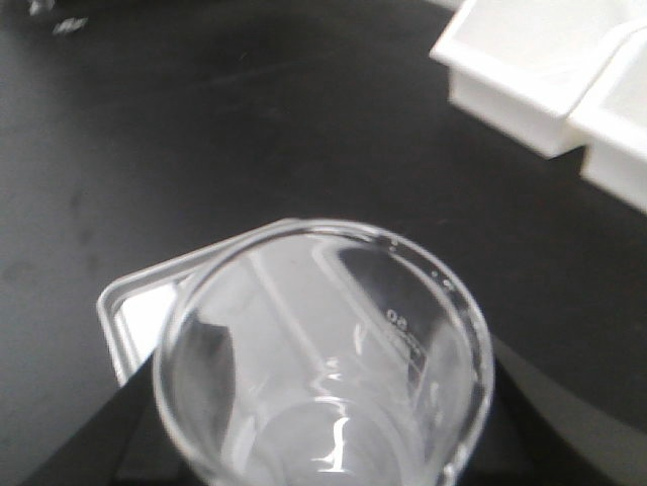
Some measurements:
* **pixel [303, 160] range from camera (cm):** 48.3
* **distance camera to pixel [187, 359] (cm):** 9.5
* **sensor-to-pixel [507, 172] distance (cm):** 46.2
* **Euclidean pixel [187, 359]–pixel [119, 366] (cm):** 23.8
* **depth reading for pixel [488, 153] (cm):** 48.7
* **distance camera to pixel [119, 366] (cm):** 30.3
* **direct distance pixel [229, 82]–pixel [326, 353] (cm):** 55.4
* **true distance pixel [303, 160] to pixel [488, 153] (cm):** 17.9
